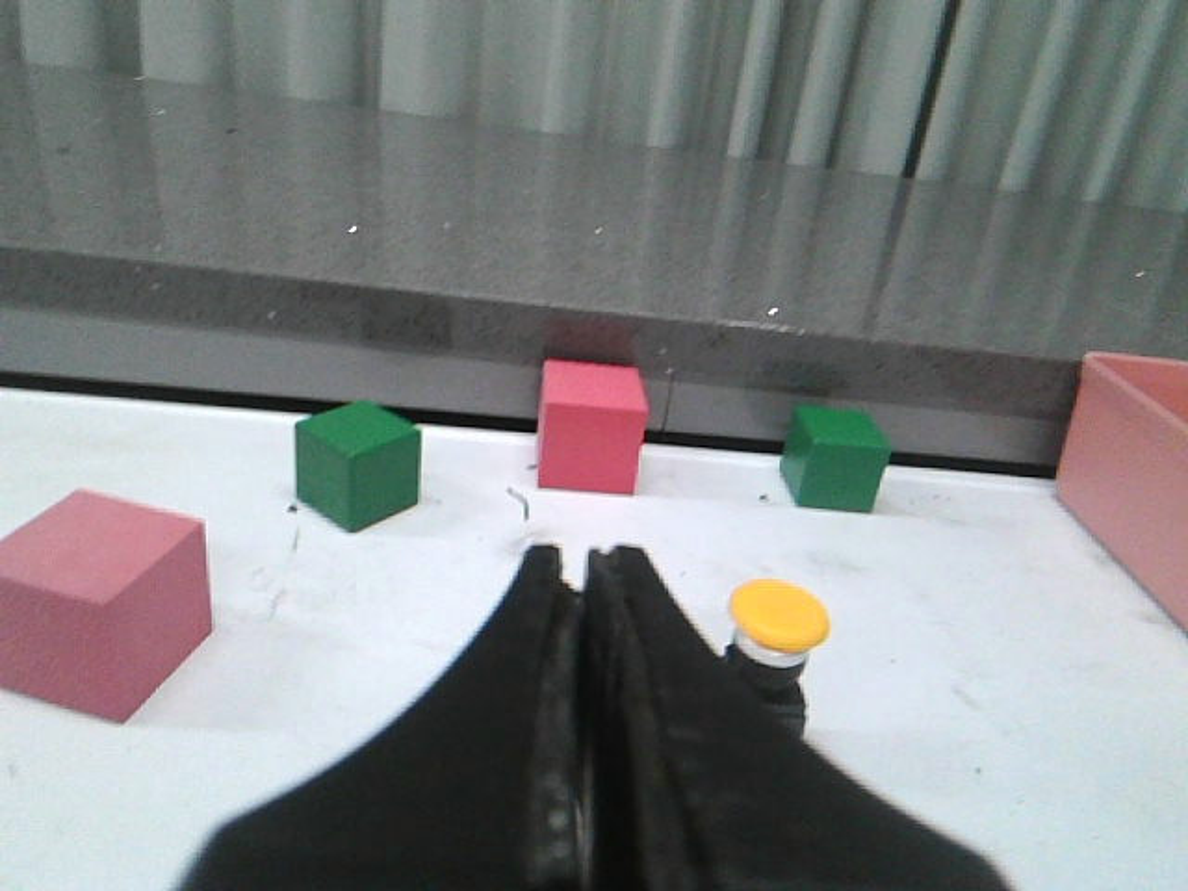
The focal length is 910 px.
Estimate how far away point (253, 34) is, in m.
1.097
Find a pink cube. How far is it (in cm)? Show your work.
Pixel: (104, 589)
Opposite edges: (105, 496), (105, 717)
Span in the image = 717 - 496 = 221 px
Physical span ~ 8.6 cm
Distance from the camera = focal length * physical span / span in the image = 910 * 8.6 / 221 = 35.4 cm
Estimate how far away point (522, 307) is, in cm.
56.2
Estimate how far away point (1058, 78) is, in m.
1.140
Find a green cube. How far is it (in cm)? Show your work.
Pixel: (357, 450)
Opposite edges: (358, 403), (358, 529)
Span in the image = 529 - 403 = 126 px
Physical span ~ 6.9 cm
Distance from the camera = focal length * physical span / span in the image = 910 * 6.9 / 126 = 49.8 cm
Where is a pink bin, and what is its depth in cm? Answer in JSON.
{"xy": [1123, 463], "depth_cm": 54.5}
